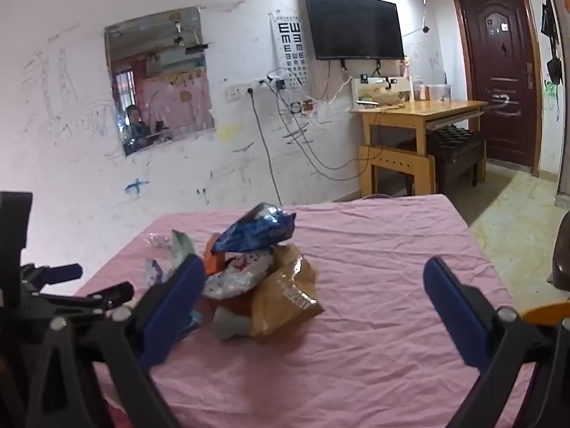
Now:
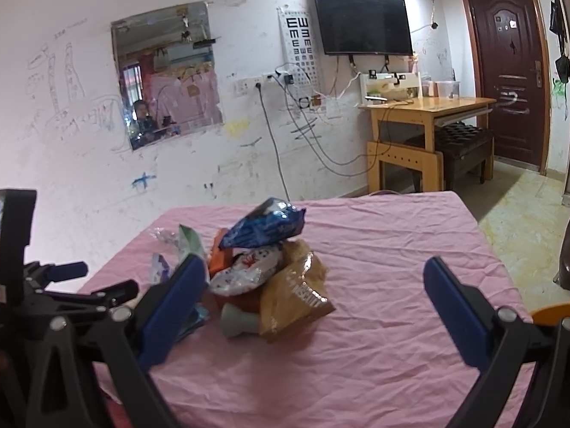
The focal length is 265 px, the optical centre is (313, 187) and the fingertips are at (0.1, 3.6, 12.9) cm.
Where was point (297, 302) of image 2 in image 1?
[287, 304]
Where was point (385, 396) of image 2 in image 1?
[376, 396]
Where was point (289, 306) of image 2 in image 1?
[280, 308]
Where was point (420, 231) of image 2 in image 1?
[410, 234]
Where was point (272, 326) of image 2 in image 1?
[263, 328]
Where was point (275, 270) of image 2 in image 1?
[266, 274]
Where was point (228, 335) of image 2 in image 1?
[221, 337]
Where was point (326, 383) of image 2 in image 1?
[317, 383]
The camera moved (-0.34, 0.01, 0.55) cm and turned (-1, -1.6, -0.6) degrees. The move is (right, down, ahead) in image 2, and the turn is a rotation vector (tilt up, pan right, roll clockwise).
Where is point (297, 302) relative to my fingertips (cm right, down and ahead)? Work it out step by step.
In image 1: (287, 304)
Lens distortion: small
Corrected for the turn = (287, 304) rotated by (1, 1.6, 0.6) degrees = (293, 298)
Shift in x = 293 - 297 = -4 px, too small to triangulate
Estimated depth ≈ 18.1 cm
Right of the camera ≈ -1.2 cm
Down from the camera ≈ 8.4 cm
From the fingertips = (right, down, depth) - fingertips = (-1.2, 8.4, 18.1) - (0.1, 3.6, 12.9) = (-1.3, 4.8, 5.2) cm
Between the fingers? no
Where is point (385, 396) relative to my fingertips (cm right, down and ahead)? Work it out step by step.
In image 1: (376, 396)
Lens distortion: too large to triangulate
Estimated depth ≈ 14.0 cm
Right of the camera ≈ 5.2 cm
Down from the camera ≈ 15.1 cm
From the fingertips = (right, down, depth) - fingertips = (5.2, 15.1, 14.0) - (0.1, 3.6, 12.9) = (5.1, 11.5, 1.1) cm
Between the fingers? no
